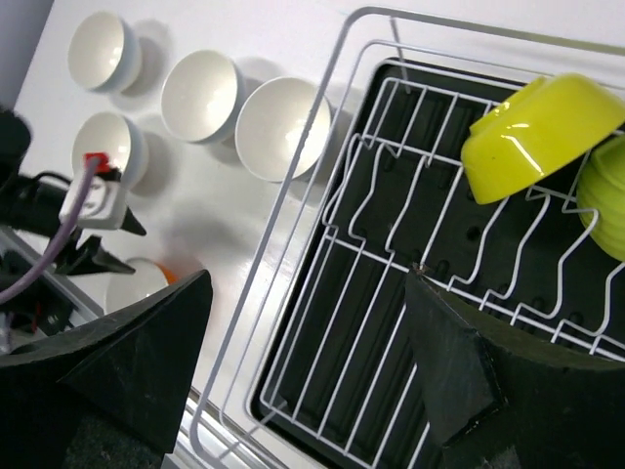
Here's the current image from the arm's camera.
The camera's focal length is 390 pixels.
(1) Quick one: lateral offset from the jaws to the lime green glossy round bowl at pixel (602, 178) (cm)? Number only. Positive means right.
Solution: 20
(2) how far from the rack at pixel (330, 234) are the gripper tips right now
I need it in cm. Number only.
Solution: 25
(3) Tool tip moves 30 centimetres along its heading. Still short of the lime green glossy round bowl at pixel (602, 178) afterwards? (Y/N)
Solution: N.
